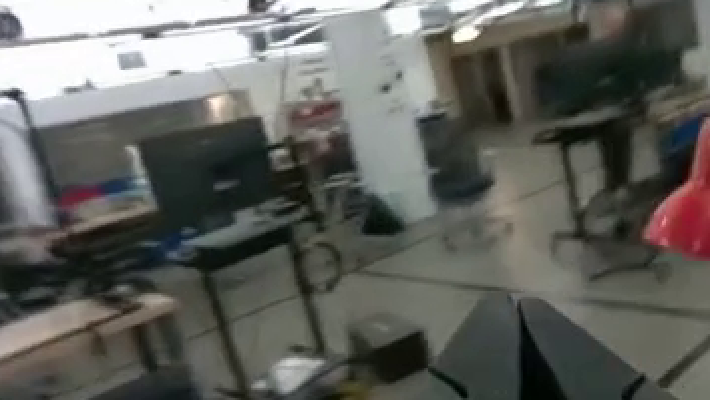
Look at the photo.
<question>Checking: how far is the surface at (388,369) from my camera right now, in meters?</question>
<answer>3.083 m</answer>
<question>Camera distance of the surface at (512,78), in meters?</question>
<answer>4.792 m</answer>
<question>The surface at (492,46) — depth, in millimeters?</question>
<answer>4756 mm</answer>
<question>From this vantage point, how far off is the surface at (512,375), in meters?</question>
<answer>0.073 m</answer>
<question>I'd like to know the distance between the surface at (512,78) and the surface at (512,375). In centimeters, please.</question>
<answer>495.5 cm</answer>
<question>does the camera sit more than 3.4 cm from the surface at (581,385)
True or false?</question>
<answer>True</answer>
